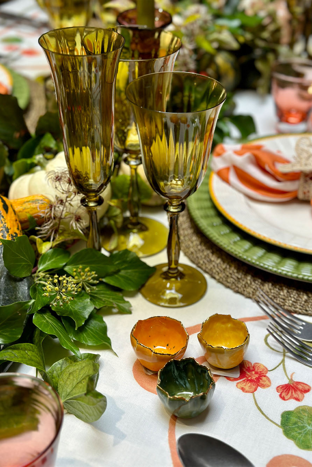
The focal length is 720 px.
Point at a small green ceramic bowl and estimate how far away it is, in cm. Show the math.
Position in the image: (185, 387)
Opposite edges: (173, 359), (196, 415)
Span in the image = √((196 - 173)² + (415 - 359)²) = 61 px
Real span ≈ 4.8 cm
Distance = focal length × real span / span in the image = 720 × 4.8 / 61 = 56.7 cm
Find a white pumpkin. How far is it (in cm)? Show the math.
Position in the image: (49, 191)
Opposite edges: (16, 178), (108, 203)
Span in the image = √((108 - 16)² + (203 - 178)²) = 95 px
Real span ≈ 9.6 cm
Distance = focal length × real span / span in the image = 720 × 9.6 / 95 = 72.8 cm
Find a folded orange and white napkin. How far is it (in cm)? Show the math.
Position in the image: (255, 172)
Opposite edges: (213, 153), (296, 190)
Span in the image = √((296 - 213)² + (190 - 153)²) = 91 px
Real span ≈ 10.0 cm
Distance = focal length × real span / span in the image = 720 × 10.0 / 91 = 79.1 cm
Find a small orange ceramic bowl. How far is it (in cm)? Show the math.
Position in the image: (158, 340)
Opposite edges: (133, 349), (186, 332)
Span in the image = √((186 - 133)² + (349 - 332)²) = 56 px
Real span ≈ 4.8 cm
Distance = focal length × real span / span in the image = 720 × 4.8 / 56 = 61.7 cm
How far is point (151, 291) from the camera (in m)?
0.696
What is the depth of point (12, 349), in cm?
58.0
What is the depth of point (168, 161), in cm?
61.5
